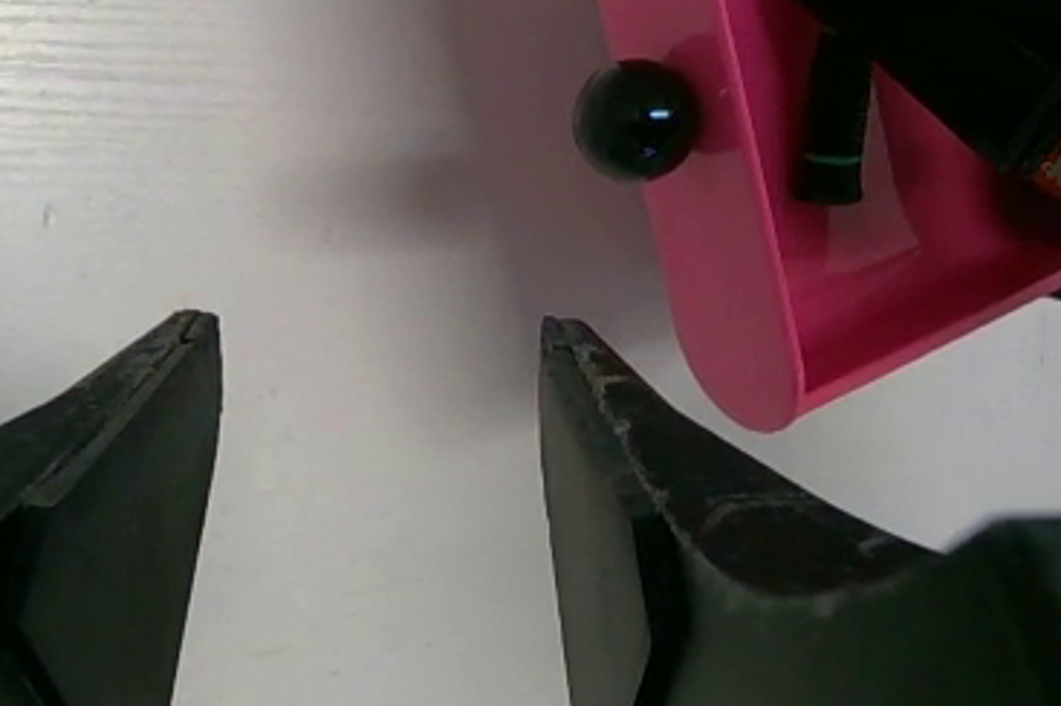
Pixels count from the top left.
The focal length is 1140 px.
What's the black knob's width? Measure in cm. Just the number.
2.9
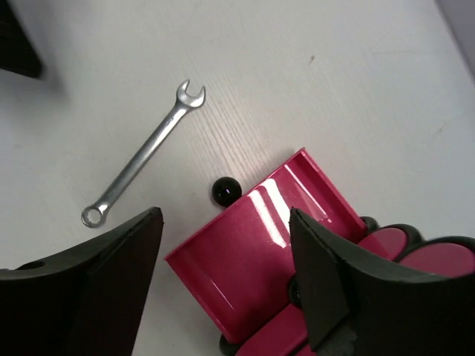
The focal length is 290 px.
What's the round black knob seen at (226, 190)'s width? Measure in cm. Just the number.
2.8
